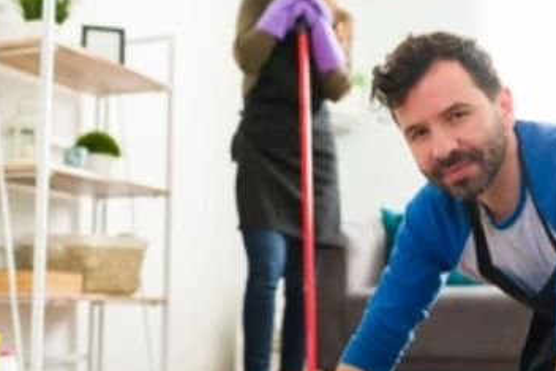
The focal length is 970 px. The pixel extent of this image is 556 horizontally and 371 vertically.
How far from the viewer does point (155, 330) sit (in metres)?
3.05

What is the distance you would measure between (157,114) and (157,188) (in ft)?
2.08

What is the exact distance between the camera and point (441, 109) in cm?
117

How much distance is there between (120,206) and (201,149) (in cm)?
55

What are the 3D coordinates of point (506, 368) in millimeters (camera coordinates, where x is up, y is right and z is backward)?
(-492, 613, -2557)

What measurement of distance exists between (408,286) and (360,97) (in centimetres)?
236

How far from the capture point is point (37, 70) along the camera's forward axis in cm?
249

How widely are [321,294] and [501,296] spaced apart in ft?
1.69

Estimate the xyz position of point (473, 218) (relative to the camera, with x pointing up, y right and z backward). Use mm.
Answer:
(-44, 263, -1299)

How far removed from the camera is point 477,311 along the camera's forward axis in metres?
2.55

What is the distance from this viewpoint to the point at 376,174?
360 cm

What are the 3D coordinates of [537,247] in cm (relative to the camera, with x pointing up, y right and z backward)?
(-8, 35, -128)

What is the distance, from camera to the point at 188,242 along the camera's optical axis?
10.8 feet

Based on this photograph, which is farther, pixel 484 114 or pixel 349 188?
pixel 349 188

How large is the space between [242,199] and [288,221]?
0.13m

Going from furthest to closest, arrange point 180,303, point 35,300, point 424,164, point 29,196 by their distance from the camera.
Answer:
point 180,303 → point 29,196 → point 35,300 → point 424,164

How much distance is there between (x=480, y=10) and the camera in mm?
3521

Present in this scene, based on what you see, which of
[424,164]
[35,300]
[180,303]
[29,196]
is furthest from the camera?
[180,303]

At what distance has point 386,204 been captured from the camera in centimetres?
355

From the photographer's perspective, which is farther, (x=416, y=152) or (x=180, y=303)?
(x=180, y=303)

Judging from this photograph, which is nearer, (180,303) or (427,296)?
(427,296)

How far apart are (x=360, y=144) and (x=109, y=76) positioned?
135 cm

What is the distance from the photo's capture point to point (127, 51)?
3023mm
